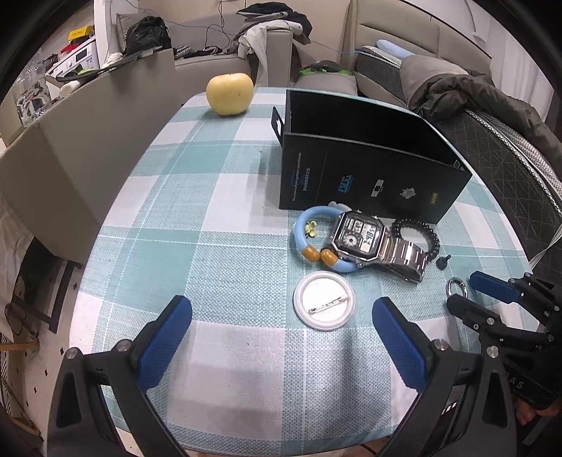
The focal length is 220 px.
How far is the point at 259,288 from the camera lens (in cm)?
14.4

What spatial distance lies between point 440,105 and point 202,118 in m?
0.787

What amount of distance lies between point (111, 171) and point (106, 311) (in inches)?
9.02

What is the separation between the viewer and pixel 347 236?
152 millimetres

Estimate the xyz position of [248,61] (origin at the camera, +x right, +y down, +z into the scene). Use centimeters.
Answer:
(-18.1, -100.4, 90.7)

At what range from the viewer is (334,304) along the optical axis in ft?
0.450

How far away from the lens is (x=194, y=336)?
12.1cm

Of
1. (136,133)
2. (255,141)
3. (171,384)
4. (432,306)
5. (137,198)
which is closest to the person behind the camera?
(171,384)

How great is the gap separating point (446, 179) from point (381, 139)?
11.9 cm

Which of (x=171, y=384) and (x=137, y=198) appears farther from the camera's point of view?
(x=137, y=198)

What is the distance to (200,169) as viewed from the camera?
216 mm

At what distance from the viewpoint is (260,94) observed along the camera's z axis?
0.379 m

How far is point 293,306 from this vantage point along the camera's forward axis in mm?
138

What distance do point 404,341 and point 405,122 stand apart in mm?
252

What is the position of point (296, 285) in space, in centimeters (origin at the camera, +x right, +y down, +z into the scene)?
(1.1, 3.1, 14.5)

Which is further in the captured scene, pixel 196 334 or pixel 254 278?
pixel 254 278

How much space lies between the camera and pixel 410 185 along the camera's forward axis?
154 millimetres

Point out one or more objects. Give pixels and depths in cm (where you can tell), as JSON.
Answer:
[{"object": "blue bangle", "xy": [313, 232]}, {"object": "yellow apple", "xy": [229, 93], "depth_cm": 25.6}, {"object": "white pin badge", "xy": [323, 300], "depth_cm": 13.9}]
